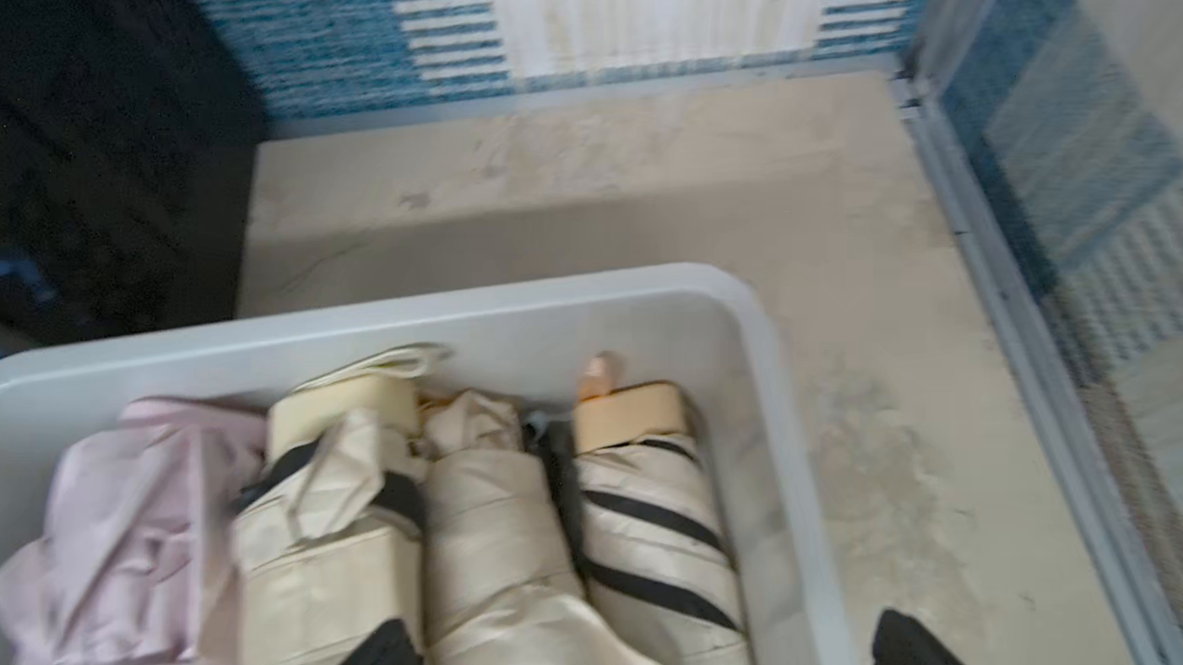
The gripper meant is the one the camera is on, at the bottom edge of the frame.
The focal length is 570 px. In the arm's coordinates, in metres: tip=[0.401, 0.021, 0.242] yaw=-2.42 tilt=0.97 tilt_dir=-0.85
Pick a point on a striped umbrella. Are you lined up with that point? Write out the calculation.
Striped umbrella: pixel (653, 530)
Going straight down, the gripper lands at: (648, 662)
Gap right in the picture ≈ 0.002 m
Gap up in the picture ≈ 0.046 m
Picture right, in the arm's axes = (cos(yaw), sin(yaw)) = (cos(-2.42), sin(-2.42)) = (-0.751, -0.661)
Picture up, in the arm's axes = (-sin(yaw), cos(yaw)) = (0.661, -0.751)
Move = gap right × picture right + gap up × picture up = 0.002 × (-0.751, -0.661) + 0.046 × (0.661, -0.751) = (0.029, -0.036) m
Goal = tip + move = (0.401, 0.021) + (0.029, -0.036) = (0.430, -0.015) m
Length of the move = √(0.029² + (-0.036)²) = 0.046 m
Lined up (within 0.02 m)? 0.046 ≥ 0.02, so no
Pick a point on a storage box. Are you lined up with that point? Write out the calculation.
Storage box: pixel (372, 314)
Going straight down, the gripper lands at: (648, 662)
Gap right in the picture ≈ -0.102 m
Gap up in the picture ≈ 0.105 m
Picture right, in the arm's axes = (cos(yaw), sin(yaw)) = (cos(-2.42), sin(-2.42)) = (-0.751, -0.661)
Picture up, in the arm's axes = (-sin(yaw), cos(yaw)) = (0.661, -0.751)
Move = gap right × picture right + gap up × picture up = -0.102 × (-0.751, -0.661) + 0.105 × (0.661, -0.751) = (0.146, -0.011) m
Goal = tip + move = (0.401, 0.021) + (0.146, -0.011) = (0.547, 0.010) m
Length of the move = √(0.146² + (-0.011)²) = 0.146 m
Lined up (within 0.02 m)? 0.146 ≥ 0.02, so no
